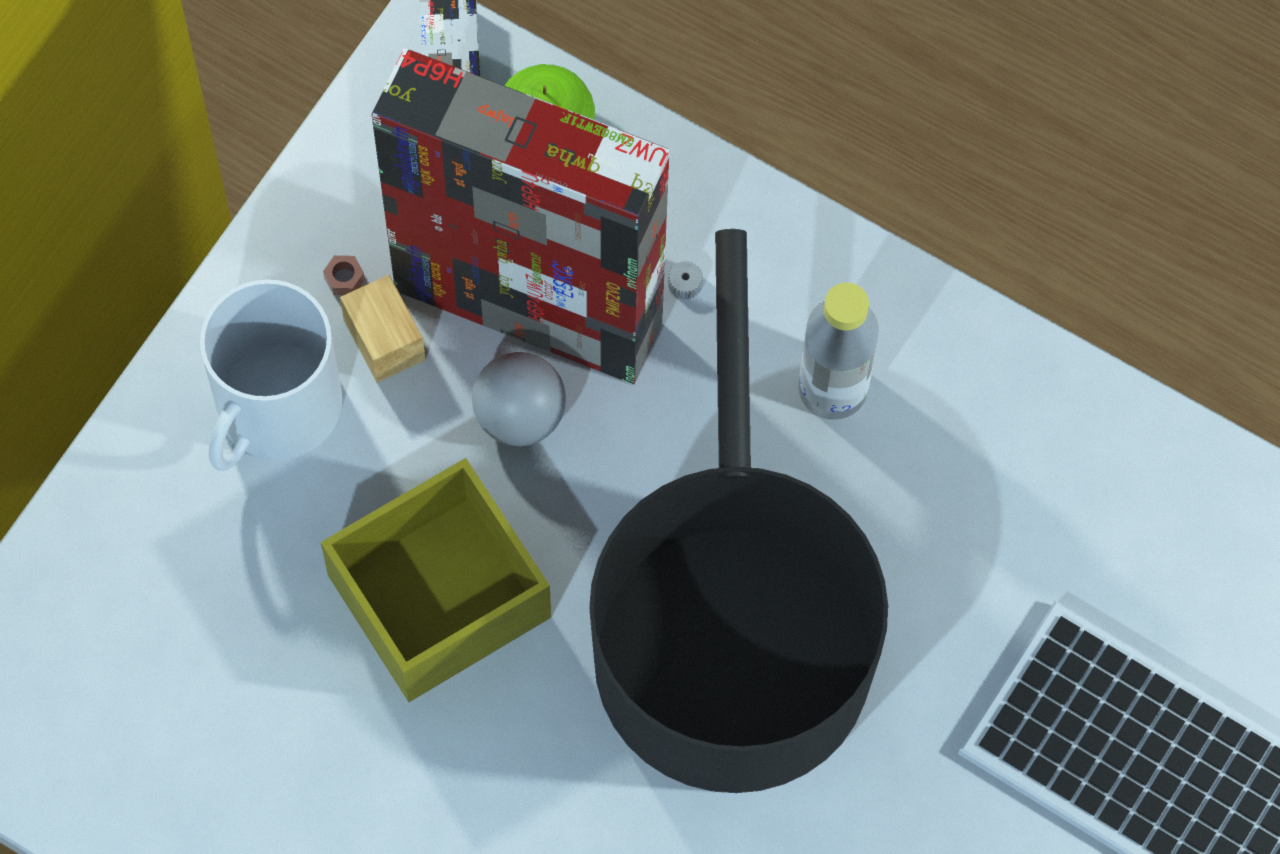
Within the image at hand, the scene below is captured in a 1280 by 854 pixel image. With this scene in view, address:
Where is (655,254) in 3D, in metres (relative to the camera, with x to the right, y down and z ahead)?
(0.011, -0.117, 2.439)

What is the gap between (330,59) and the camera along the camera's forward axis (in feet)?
11.753

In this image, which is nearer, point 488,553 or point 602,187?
point 602,187

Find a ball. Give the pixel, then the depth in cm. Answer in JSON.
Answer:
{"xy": [518, 399], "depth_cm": 250.3}

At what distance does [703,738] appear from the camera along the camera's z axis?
2.478m

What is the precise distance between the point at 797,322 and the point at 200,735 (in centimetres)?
52.1

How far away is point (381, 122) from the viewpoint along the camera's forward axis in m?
2.337

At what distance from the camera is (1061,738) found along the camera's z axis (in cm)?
246.7

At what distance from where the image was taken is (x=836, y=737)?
95.92 inches

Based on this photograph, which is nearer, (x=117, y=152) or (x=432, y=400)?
(x=432, y=400)

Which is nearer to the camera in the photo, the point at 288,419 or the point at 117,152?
the point at 288,419

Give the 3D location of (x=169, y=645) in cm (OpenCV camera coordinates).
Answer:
(-32.8, 15.2, 250.3)

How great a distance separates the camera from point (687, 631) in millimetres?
2506

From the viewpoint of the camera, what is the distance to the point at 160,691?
98.05 inches

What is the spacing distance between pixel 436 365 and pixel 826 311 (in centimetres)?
31.2

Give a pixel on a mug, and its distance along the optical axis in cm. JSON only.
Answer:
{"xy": [269, 372], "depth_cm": 257.4}

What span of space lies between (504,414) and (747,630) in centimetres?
22.7

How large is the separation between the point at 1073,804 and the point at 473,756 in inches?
16.27

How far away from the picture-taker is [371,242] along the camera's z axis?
8.583 ft
